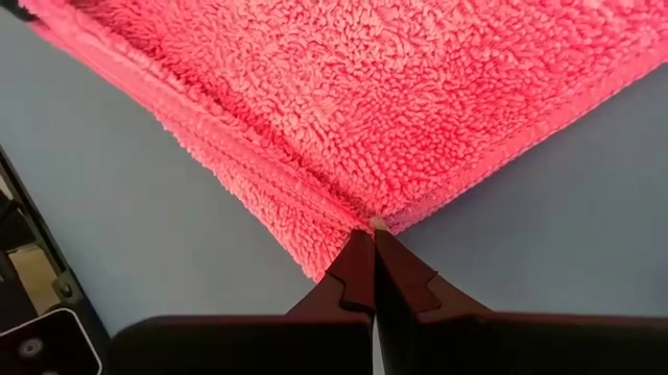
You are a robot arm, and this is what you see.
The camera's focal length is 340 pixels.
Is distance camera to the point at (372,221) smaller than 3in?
no

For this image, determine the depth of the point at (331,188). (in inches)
4.6

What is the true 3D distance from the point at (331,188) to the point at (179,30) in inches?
3.3

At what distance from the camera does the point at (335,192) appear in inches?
4.6

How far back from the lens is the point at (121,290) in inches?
6.5

